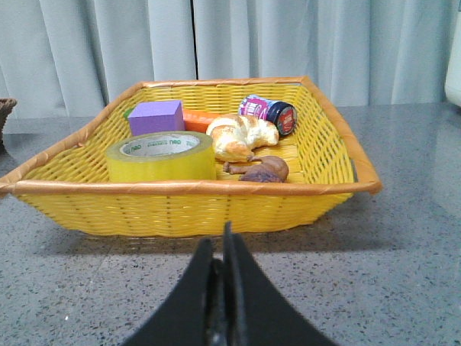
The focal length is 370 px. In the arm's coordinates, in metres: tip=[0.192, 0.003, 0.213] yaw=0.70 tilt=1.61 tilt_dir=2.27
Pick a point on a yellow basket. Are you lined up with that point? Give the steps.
Yellow basket: at (187, 206)
Where the gripper would land if lowered straight down: below the picture
Gap right in the picture ≈ -0.029 m
Gap up in the picture ≈ 0.161 m
Picture right, in the arm's axes = (cos(yaw), sin(yaw)) = (cos(0.70), sin(0.70)) = (0.765, 0.644)
Picture up, in the arm's axes = (-sin(yaw), cos(yaw)) = (-0.644, 0.765)
Move = gap right × picture right + gap up × picture up = -0.029 × (0.765, 0.644) + 0.161 × (-0.644, 0.765) = (-0.126, 0.104) m
Goal = tip + move = (0.192, 0.003) + (-0.126, 0.104) = (0.066, 0.107) m
Length of the move = √((-0.126)² + 0.104²) = 0.163 m
Lined up (within 0.02 m)? 0.163 ≥ 0.02, so no
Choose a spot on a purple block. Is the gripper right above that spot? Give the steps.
Purple block: at (156, 117)
Where the gripper would land if lowered straight down: below the picture
Gap right in the picture ≈ -0.080 m
Gap up in the picture ≈ 0.363 m
Picture right, in the arm's axes = (cos(yaw), sin(yaw)) = (cos(0.70), sin(0.70)) = (0.765, 0.644)
Picture up, in the arm's axes = (-sin(yaw), cos(yaw)) = (-0.644, 0.765)
Move = gap right × picture right + gap up × picture up = -0.080 × (0.765, 0.644) + 0.363 × (-0.644, 0.765) = (-0.295, 0.226) m
Goal = tip + move = (0.192, 0.003) + (-0.295, 0.226) = (-0.103, 0.229) m
Length of the move = √((-0.295)² + 0.226²) = 0.372 m
Lined up (within 0.02 m)? 0.372 ≥ 0.02, so no
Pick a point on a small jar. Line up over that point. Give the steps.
Small jar: at (269, 113)
Where the gripper would land if lowered straight down: below the picture
Gap right in the picture ≈ 0.067 m
Gap up in the picture ≈ 0.410 m
Picture right, in the arm's axes = (cos(yaw), sin(yaw)) = (cos(0.70), sin(0.70)) = (0.765, 0.644)
Picture up, in the arm's axes = (-sin(yaw), cos(yaw)) = (-0.644, 0.765)
Move = gap right × picture right + gap up × picture up = 0.067 × (0.765, 0.644) + 0.410 × (-0.644, 0.765) = (-0.213, 0.357) m
Goal = tip + move = (0.192, 0.003) + (-0.213, 0.357) = (-0.021, 0.360) m
Length of the move = √((-0.213)² + 0.357²) = 0.416 m
Already lined up (within 0.02 m)? 0.416 ≥ 0.02, so no
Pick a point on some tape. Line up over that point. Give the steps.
Tape: at (161, 157)
Where the gripper would land if lowered straight down: below the picture
Gap right in the picture ≈ -0.057 m
Gap up in the picture ≈ 0.229 m
Picture right, in the arm's axes = (cos(yaw), sin(yaw)) = (cos(0.70), sin(0.70)) = (0.765, 0.644)
Picture up, in the arm's axes = (-sin(yaw), cos(yaw)) = (-0.644, 0.765)
Move = gap right × picture right + gap up × picture up = -0.057 × (0.765, 0.644) + 0.229 × (-0.644, 0.765) = (-0.191, 0.138) m
Goal = tip + move = (0.192, 0.003) + (-0.191, 0.138) = (0.001, 0.141) m
Length of the move = √((-0.191)² + 0.138²) = 0.236 m
Already lined up (within 0.02 m)? 0.236 ≥ 0.02, so no
